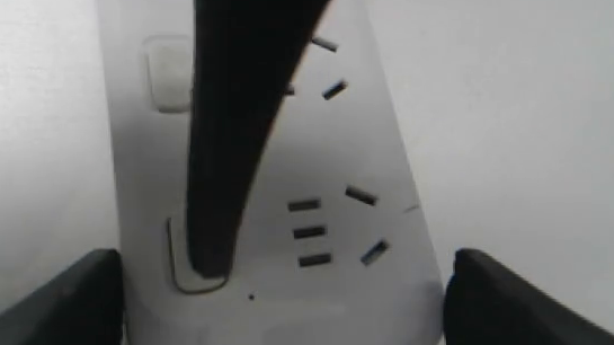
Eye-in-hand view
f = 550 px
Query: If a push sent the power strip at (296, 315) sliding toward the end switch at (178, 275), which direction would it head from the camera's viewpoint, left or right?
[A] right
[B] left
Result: B
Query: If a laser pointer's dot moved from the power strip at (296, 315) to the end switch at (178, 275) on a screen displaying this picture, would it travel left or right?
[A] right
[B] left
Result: B
